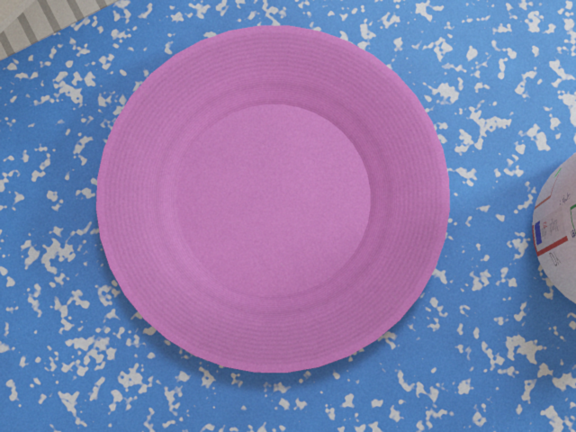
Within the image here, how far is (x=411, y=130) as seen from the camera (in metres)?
0.449

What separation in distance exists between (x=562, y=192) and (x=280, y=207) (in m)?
0.128

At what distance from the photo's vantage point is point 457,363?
0.444m

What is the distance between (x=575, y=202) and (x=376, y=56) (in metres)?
0.135

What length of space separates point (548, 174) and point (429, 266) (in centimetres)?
7.5

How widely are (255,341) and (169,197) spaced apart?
3.07 inches

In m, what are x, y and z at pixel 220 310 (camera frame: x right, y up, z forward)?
(-0.030, -0.042, 0.440)

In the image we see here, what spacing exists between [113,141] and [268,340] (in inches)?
4.54

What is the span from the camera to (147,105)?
453 mm

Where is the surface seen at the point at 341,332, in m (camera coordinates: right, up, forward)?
(0.024, -0.052, 0.434)

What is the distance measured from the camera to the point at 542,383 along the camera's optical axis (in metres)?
0.442

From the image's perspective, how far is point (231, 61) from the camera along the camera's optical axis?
0.457 metres

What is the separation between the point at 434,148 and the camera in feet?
1.464

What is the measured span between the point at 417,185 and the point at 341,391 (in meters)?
0.099

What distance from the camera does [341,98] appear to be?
45.6 cm

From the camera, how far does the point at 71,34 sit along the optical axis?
473 mm

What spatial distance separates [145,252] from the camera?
1.454 ft

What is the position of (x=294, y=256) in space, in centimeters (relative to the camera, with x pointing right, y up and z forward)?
(0.3, -1.8, 44.9)
